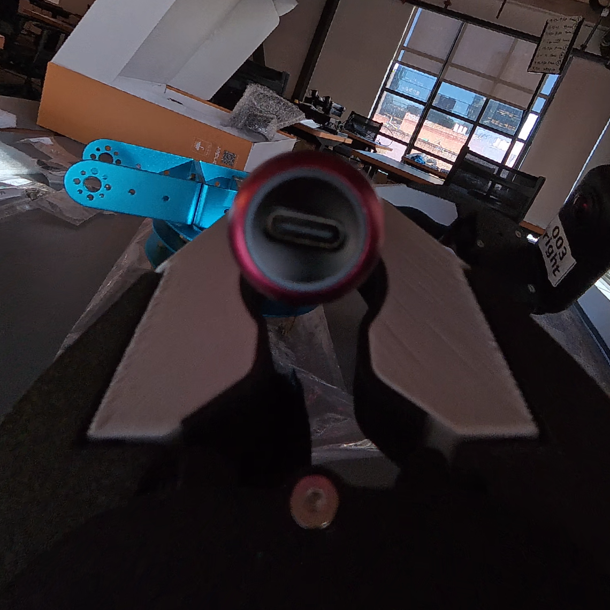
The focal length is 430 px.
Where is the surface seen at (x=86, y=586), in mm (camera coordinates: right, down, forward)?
(-22, 27, 52)

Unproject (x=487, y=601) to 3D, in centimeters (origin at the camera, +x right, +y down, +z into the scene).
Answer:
(1.9, 2.9, 5.0)

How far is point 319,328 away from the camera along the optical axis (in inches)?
14.07

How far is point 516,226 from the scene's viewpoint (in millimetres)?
299

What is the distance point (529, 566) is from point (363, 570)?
18 mm

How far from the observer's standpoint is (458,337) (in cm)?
8.0

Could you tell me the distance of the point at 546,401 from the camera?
7.0 centimetres

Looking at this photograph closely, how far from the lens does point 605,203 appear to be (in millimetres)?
219

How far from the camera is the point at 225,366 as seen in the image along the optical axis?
7.6 centimetres

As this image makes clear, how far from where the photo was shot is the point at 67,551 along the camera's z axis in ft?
0.18

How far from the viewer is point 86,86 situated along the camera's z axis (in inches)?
20.35

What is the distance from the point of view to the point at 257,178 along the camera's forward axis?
77 mm

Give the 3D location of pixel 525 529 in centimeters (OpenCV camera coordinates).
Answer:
(2.5, 2.4, 5.4)
